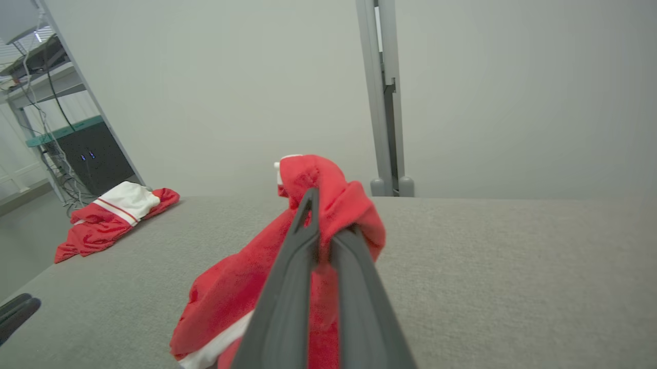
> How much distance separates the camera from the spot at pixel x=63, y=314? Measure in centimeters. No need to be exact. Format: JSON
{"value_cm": 31}
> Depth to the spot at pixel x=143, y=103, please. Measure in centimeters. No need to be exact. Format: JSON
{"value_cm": 84}
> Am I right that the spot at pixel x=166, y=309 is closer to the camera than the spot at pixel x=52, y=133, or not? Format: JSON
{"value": true}
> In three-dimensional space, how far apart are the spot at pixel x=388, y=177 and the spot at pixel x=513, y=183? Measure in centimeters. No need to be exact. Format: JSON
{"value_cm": 30}
